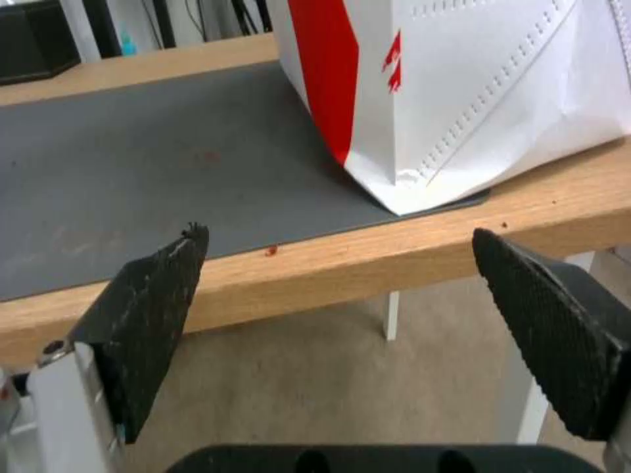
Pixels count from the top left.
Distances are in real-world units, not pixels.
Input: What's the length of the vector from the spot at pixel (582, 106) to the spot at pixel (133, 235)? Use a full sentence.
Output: The vector from the spot at pixel (582, 106) to the spot at pixel (133, 235) has a length of 11.8 in.
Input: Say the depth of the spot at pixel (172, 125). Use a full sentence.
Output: Seen from the camera, the spot at pixel (172, 125) lies at a depth of 13.8 in.
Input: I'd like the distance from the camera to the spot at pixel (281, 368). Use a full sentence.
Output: Seen from the camera, the spot at pixel (281, 368) lies at a depth of 41.4 in.
